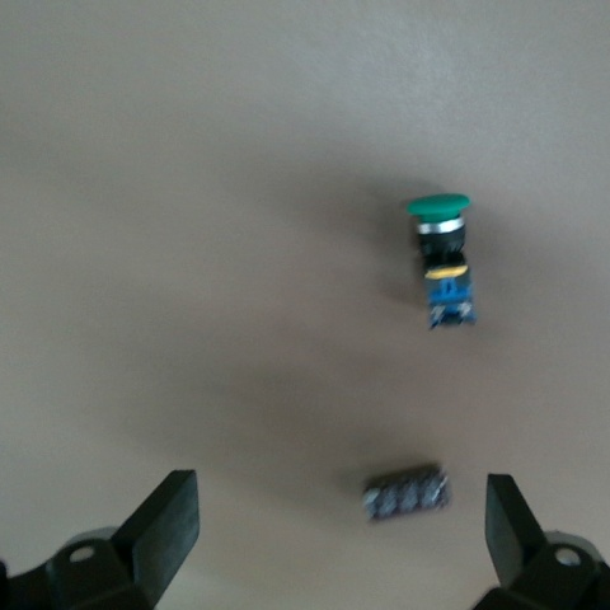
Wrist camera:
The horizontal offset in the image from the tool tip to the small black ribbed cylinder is 3.3 centimeters right.
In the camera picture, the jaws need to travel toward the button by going up.
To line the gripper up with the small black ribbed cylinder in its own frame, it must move 10.5 centimeters down.
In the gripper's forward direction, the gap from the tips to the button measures 14.5 centimeters.
